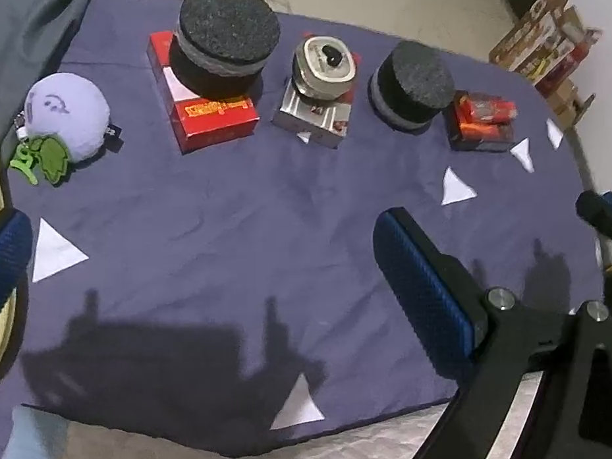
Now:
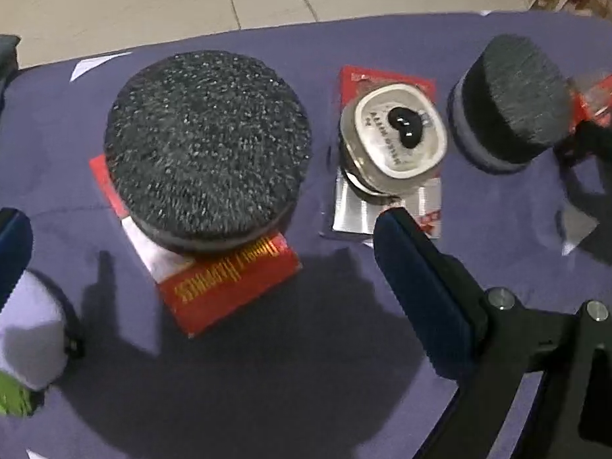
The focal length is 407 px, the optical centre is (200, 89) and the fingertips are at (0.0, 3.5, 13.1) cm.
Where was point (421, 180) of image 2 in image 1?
[337, 98]
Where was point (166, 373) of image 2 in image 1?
[160, 172]
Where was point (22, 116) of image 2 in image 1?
[100, 10]
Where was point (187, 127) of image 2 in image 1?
[222, 11]
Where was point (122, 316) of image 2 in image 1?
[141, 130]
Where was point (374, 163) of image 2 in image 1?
[310, 70]
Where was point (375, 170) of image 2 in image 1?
[311, 73]
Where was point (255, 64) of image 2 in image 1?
out of view
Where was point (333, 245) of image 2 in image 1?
[278, 127]
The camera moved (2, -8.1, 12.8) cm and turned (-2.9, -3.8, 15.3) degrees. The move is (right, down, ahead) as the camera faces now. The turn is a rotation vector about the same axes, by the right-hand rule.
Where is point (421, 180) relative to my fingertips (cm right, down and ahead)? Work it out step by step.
Same point in image 1: (337, 98)
Lens distortion: too large to triangulate
Estimated depth ≈ 14.7 cm
Right of the camera ≈ 9.2 cm
Down from the camera ≈ 3.8 cm
Offset = (right, down, depth) - fingertips = (9.2, 3.8, 14.7) - (0.0, 3.5, 13.1) = (9.2, 0.3, 1.6) cm
Is that point where the fingertips would close? no
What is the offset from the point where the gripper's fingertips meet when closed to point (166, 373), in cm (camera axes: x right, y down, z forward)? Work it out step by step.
Same point in image 1: (160, 172)
Lens distortion: too large to triangulate
Estimated depth ≈ 14.9 cm
Right of the camera ≈ -1.5 cm
Down from the camera ≈ 12.7 cm
Offset = (right, down, depth) - fingertips = (-1.5, 12.7, 14.9) - (0.0, 3.5, 13.1) = (-1.5, 9.2, 1.8) cm
Is that point where the fingertips would close? no
